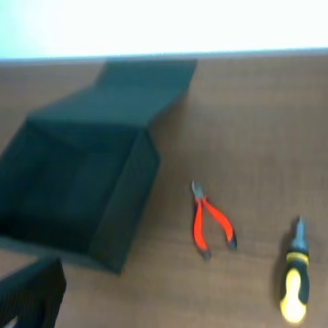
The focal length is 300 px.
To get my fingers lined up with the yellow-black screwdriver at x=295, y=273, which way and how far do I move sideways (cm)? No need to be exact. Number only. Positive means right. +9
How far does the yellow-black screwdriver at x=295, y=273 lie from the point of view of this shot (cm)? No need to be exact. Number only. 32
